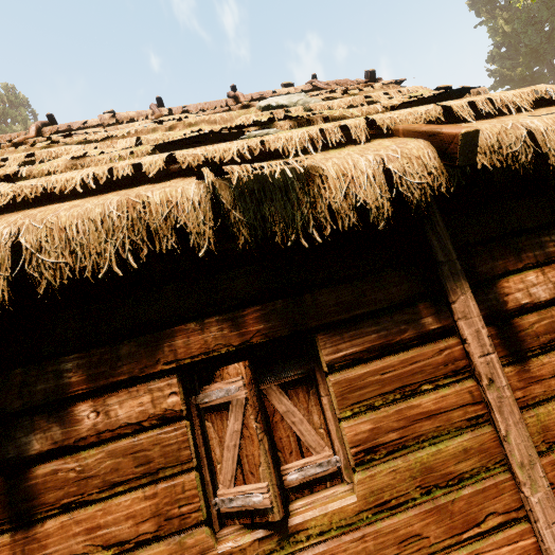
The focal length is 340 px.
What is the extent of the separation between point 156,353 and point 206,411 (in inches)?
24.4

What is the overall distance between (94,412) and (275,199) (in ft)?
6.97

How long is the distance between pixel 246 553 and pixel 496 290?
2929mm

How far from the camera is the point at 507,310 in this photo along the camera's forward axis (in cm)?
296

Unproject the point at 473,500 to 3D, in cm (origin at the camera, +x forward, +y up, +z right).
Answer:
(262, -174, 154)

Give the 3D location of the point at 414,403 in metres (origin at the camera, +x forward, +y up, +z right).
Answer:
(2.76, -1.03, 1.14)

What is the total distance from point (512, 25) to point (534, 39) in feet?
28.5

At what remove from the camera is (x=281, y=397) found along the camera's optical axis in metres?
2.87

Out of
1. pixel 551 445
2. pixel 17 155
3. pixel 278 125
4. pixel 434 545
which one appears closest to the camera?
pixel 434 545

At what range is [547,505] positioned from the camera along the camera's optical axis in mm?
2532

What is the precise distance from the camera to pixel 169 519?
8.36 feet

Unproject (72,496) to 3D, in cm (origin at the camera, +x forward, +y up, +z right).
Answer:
(257, -154, -144)

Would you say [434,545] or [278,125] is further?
[278,125]

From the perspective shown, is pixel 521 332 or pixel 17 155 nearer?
pixel 521 332

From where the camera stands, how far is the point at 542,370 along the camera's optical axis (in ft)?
9.34

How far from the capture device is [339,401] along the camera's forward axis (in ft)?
9.02

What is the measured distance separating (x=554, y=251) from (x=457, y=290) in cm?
118

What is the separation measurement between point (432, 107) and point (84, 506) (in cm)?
471

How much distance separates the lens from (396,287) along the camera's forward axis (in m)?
2.96

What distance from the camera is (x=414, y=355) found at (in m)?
2.85

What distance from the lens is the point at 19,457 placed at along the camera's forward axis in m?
2.61

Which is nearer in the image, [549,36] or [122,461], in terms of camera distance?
[122,461]

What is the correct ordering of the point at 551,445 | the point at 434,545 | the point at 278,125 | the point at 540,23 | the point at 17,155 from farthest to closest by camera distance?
the point at 540,23 > the point at 17,155 > the point at 278,125 > the point at 551,445 > the point at 434,545
